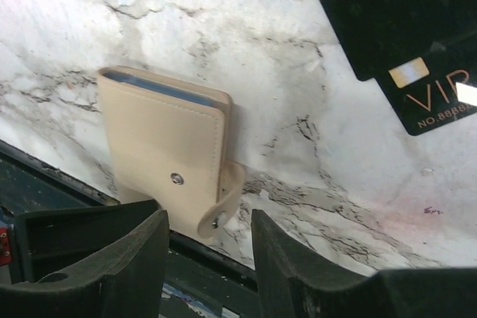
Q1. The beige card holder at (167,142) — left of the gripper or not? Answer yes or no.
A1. yes

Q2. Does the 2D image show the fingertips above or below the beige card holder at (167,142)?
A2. below

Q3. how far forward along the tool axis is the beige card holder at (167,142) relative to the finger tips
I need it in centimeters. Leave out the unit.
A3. 4

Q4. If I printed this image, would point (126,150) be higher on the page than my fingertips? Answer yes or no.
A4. yes

